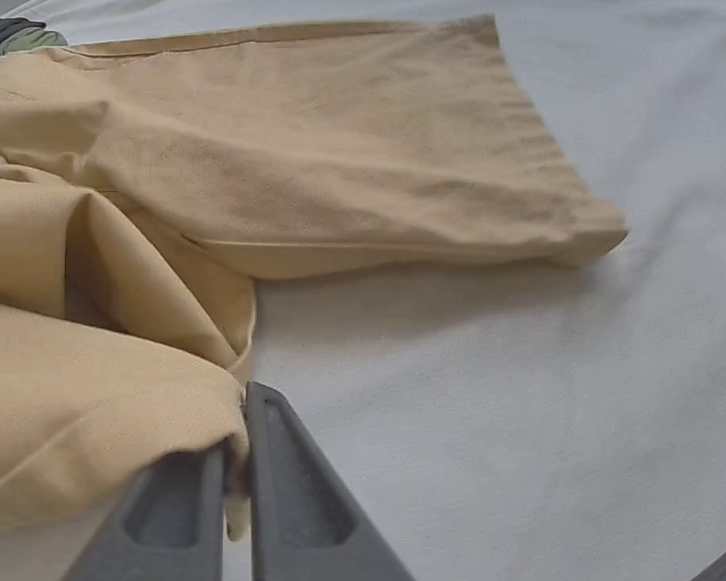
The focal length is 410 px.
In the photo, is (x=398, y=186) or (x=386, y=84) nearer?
(x=398, y=186)

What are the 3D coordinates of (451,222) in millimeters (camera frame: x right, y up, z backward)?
(34, 25, -161)

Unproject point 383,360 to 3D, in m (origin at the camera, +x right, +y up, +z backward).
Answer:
(0.008, -0.026, -0.161)

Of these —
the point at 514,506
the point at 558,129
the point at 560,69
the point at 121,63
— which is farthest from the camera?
the point at 121,63

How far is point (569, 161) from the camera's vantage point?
0.209 meters

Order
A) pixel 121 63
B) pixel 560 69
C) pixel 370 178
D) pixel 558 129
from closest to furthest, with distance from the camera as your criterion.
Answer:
pixel 370 178 < pixel 558 129 < pixel 560 69 < pixel 121 63

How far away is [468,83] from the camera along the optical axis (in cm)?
24.5

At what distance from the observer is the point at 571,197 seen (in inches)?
6.65

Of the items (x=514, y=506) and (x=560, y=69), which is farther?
(x=560, y=69)

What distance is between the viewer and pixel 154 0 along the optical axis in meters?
0.409

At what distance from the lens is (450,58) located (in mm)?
264

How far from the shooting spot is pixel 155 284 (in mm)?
114

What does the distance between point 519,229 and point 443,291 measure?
38 mm

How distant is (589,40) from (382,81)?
18.6 cm

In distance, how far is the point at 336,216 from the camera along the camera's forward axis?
6.10 inches

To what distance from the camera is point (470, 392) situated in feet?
0.507

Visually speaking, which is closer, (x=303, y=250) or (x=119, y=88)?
(x=303, y=250)

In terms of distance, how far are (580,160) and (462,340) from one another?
12.1 cm

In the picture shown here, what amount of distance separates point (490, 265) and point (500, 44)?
0.633 ft

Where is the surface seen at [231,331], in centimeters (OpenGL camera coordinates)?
(-5.0, -1.7, -15.7)

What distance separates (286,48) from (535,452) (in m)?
0.310

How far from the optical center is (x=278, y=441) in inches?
3.11

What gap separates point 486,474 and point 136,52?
0.416 m
